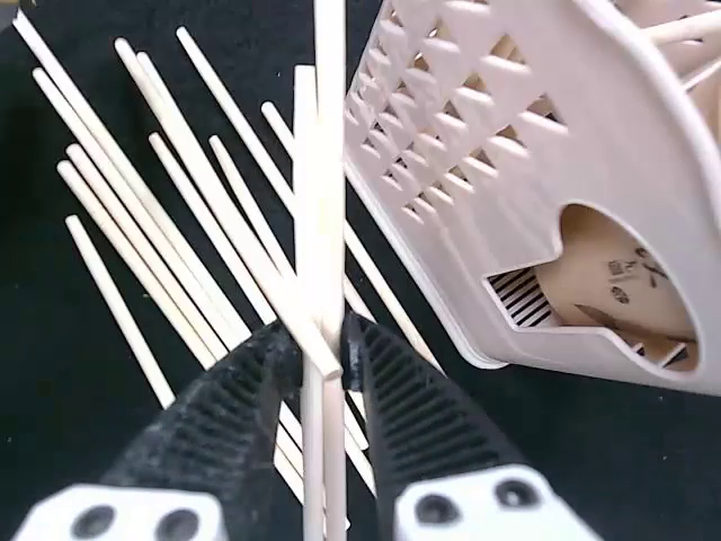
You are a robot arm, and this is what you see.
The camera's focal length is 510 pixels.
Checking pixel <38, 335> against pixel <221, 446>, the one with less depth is pixel <221, 446>.
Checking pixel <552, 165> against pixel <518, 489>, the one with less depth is pixel <518, 489>.
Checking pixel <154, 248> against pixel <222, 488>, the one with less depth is pixel <222, 488>.
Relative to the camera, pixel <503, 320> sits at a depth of 187 millimetres.
